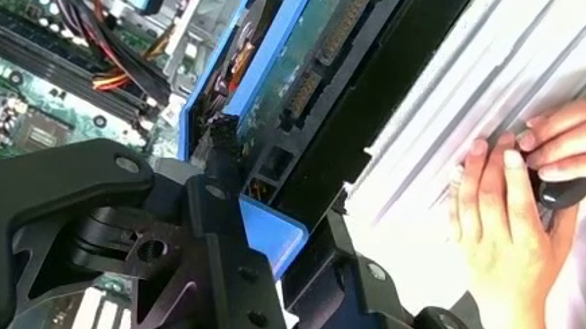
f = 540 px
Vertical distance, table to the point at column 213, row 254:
37 cm
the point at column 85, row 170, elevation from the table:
36 cm
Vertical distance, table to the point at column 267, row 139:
33 cm
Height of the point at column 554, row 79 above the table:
0 cm
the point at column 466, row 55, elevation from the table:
0 cm
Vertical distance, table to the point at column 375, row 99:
33 cm
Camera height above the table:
45 cm
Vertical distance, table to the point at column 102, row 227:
36 cm
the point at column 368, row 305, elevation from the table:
36 cm
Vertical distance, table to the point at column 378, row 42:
33 cm
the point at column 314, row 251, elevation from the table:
34 cm
